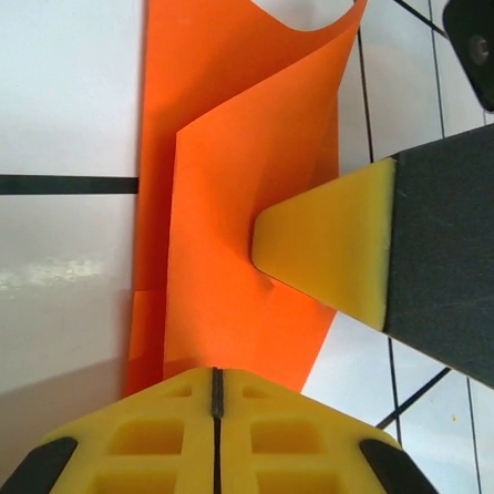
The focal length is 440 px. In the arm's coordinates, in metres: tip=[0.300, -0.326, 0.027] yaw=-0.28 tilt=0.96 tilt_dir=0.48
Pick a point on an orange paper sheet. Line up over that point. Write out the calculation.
Orange paper sheet: pixel (219, 67)
Where the gripper would land: (168, 379)
Error right in the picture ≈ 0.017 m
Error up in the picture ≈ 0.086 m
Picture right, in the arm's axes = (cos(yaw), sin(yaw)) = (cos(-0.28), sin(-0.28)) = (0.961, -0.276)
Picture up, in the arm's axes = (-sin(yaw), cos(yaw)) = (0.276, 0.961)
Move = error right × picture right + error up × picture up = 0.017 × (0.961, -0.276) + 0.086 × (0.276, 0.961) = (0.040, 0.078) m
Goal = tip + move = (0.300, -0.326) + (0.040, 0.078) = (0.340, -0.248) m
Distance to move = √(0.040² + 0.078²) = 0.088 m
Lined up before the move (within 0.02 m)? 0.088 ≥ 0.02, so no
